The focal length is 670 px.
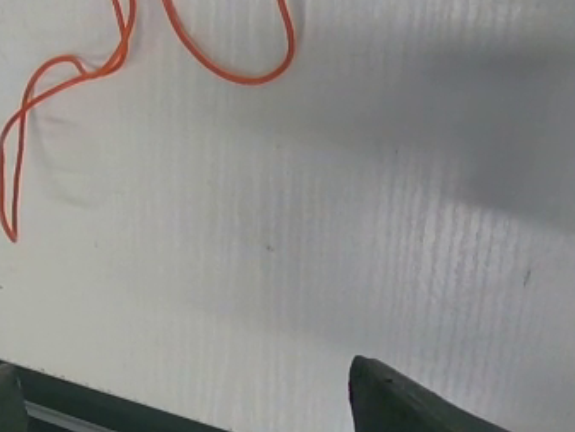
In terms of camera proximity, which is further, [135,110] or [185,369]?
[185,369]

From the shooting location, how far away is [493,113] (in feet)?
0.63

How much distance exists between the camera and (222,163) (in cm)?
22.5

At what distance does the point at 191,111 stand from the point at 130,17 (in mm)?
36

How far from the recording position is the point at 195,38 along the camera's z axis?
21.5 cm

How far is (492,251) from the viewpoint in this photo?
0.20 metres

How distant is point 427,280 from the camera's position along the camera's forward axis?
0.21 metres

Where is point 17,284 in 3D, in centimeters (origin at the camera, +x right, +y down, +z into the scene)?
(-11.8, 2.9, 27.9)

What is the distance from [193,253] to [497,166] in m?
0.10

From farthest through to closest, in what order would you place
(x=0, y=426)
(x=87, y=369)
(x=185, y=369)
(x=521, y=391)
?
(x=87, y=369)
(x=185, y=369)
(x=521, y=391)
(x=0, y=426)

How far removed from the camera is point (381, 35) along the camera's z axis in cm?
19.6

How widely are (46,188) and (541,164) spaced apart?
0.17 m

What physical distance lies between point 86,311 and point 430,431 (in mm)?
198

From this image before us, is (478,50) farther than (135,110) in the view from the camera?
No

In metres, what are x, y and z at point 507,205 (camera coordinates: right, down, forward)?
(0.061, -0.002, 0.198)

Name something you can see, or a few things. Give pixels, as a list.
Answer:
- red strand (120, 4)

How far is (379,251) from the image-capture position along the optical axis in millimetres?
215

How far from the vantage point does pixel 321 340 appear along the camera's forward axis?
9.16 inches
